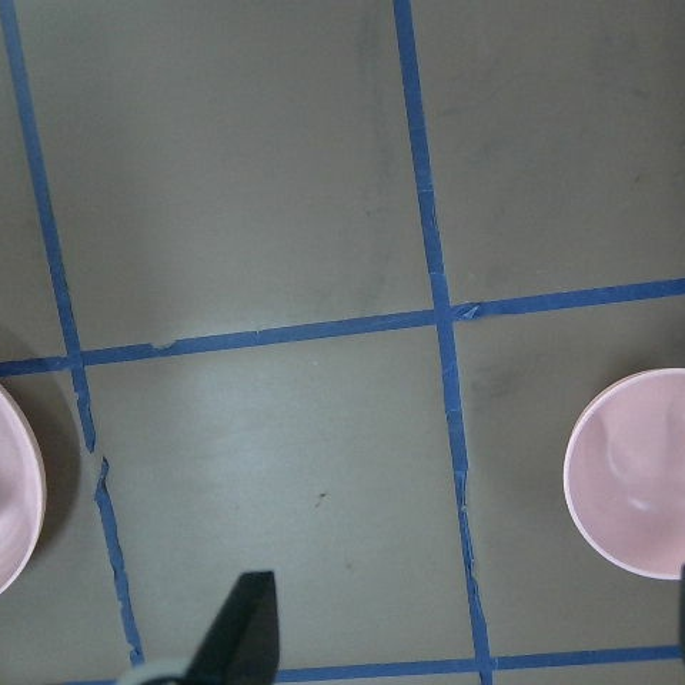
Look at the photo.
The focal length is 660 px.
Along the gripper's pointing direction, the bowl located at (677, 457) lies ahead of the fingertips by 243mm.
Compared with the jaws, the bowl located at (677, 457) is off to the right.
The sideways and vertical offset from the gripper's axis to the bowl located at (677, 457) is 139mm to the right and 36mm down.
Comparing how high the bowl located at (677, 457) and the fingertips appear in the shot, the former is higher.
